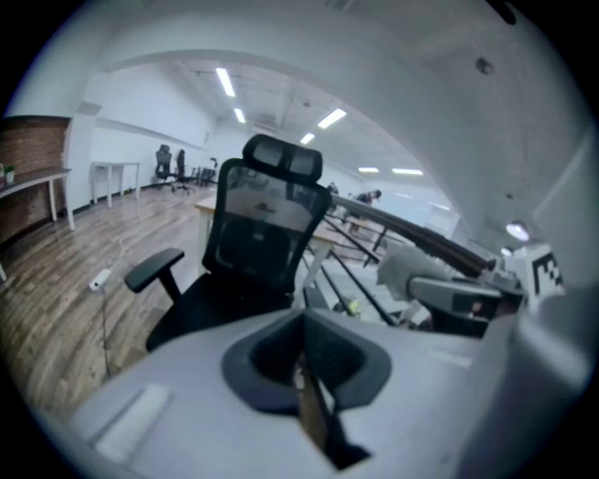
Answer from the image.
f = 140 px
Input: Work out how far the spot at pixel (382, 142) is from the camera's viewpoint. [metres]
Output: ~3.446 m
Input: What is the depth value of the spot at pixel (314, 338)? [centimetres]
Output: ~8.8 cm
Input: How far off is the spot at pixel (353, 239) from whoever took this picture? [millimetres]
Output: ~823 mm
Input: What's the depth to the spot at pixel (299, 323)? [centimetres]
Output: ~9.8 cm
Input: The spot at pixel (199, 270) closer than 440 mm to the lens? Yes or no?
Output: No
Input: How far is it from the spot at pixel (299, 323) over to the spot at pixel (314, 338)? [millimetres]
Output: ~16 mm
